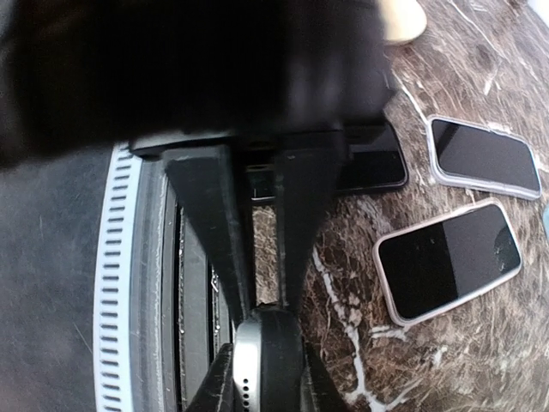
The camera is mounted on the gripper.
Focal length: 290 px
1. the depth at the spot at <467, 51>? Answer in a sentence.
It's 318 mm away.
2. the spot at <289, 195> or the spot at <429, 266> nearer to camera
Tell me briefly.
The spot at <289, 195>, by the look of it.
3. Quick one: the spot at <391, 360> or the spot at <237, 289>, which is farther out from the camera? Tell me briefly.
The spot at <391, 360>, by depth.
4. Can you measure the spot at <289, 195> to the spot at <429, 266>? Tell me briefly.
Around 183 mm.
